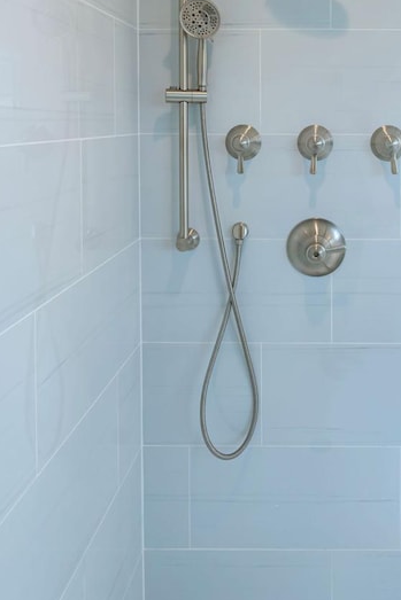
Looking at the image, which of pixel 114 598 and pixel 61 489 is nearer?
pixel 61 489

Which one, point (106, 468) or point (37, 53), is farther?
point (106, 468)

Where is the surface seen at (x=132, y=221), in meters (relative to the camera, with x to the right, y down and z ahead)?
(-0.19, -0.22, 2.08)

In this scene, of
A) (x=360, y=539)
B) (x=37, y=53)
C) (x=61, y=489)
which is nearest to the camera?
(x=37, y=53)

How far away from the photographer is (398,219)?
6.82 feet

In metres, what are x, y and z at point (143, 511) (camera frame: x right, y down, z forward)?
(-0.16, 0.61, 2.28)

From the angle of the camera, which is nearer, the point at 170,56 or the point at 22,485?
the point at 22,485

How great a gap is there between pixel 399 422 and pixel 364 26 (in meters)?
1.15

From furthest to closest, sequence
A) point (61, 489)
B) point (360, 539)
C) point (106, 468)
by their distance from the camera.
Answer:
point (360, 539) → point (106, 468) → point (61, 489)

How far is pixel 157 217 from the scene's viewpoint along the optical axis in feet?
7.03

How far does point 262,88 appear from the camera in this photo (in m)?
2.04

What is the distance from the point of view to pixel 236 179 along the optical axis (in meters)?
2.09

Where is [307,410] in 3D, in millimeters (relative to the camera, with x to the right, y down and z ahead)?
(313, 316, 2191)

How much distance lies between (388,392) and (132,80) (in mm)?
1155

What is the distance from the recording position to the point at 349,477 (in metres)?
2.21

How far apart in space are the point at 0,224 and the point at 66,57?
1.50ft

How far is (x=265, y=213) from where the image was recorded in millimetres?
2105

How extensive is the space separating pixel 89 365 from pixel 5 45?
77 centimetres

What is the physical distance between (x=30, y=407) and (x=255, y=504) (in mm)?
1062

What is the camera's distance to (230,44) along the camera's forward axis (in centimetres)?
202

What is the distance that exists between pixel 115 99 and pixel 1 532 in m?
1.06

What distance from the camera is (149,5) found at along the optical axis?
6.66 ft

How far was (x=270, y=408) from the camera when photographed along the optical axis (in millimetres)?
2200
